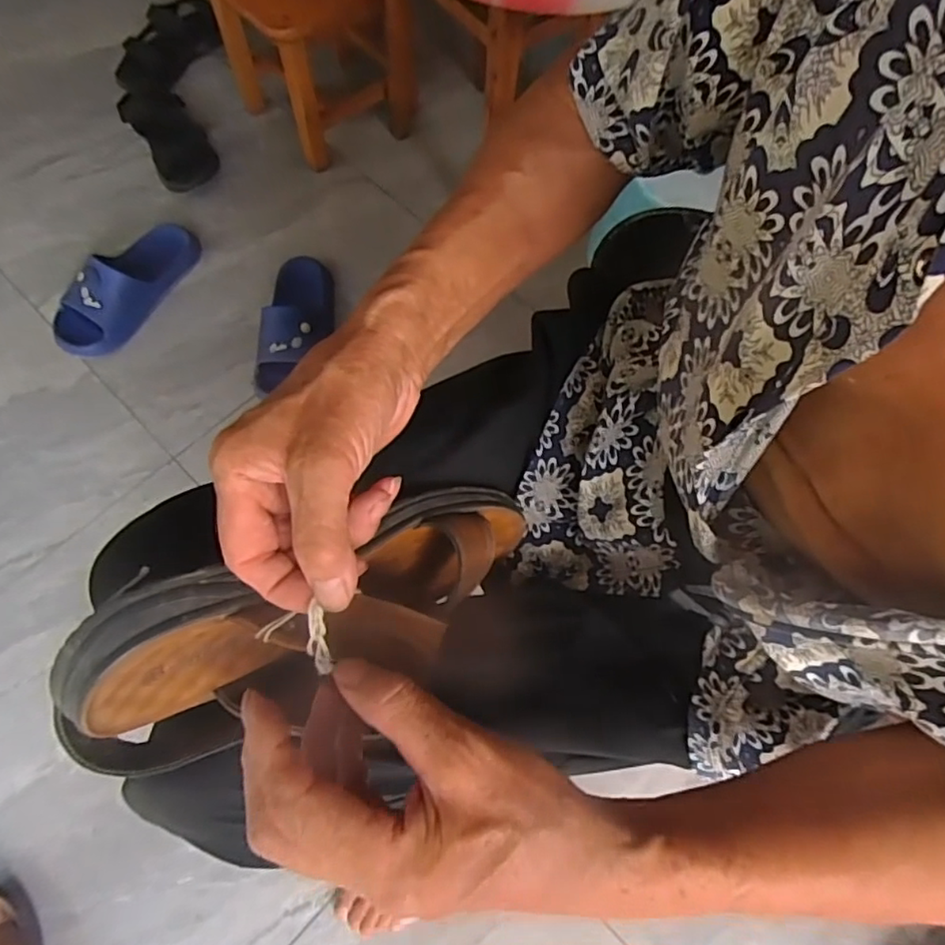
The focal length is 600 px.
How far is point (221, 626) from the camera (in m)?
0.31
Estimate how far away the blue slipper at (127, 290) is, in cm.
98.7
